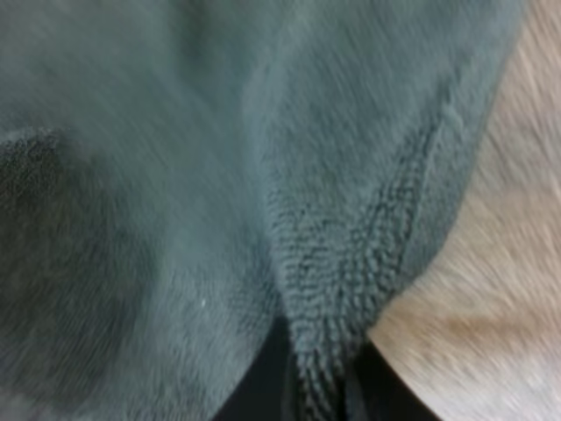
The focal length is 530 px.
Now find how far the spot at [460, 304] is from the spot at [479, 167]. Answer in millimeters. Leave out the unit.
49
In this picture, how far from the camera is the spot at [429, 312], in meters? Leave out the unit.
0.197
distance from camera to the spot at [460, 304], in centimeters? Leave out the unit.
19.2
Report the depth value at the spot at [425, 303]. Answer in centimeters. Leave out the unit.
19.7
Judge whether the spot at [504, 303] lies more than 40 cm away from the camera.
Nope.
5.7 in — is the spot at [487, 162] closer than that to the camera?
Nope.
